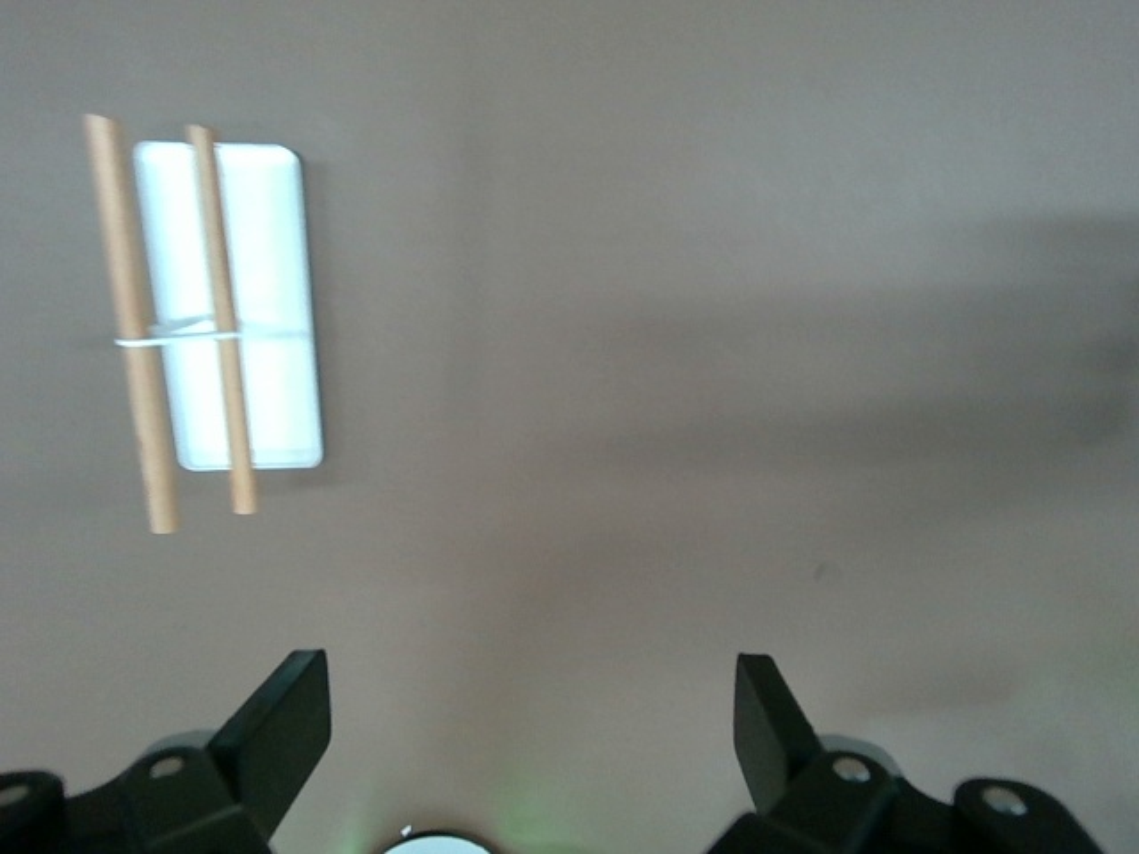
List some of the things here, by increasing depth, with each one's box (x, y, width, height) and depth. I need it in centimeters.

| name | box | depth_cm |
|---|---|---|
| wooden stick | [85, 116, 95, 418] | 37.1 |
| wooden stick | [187, 125, 71, 389] | 45.5 |

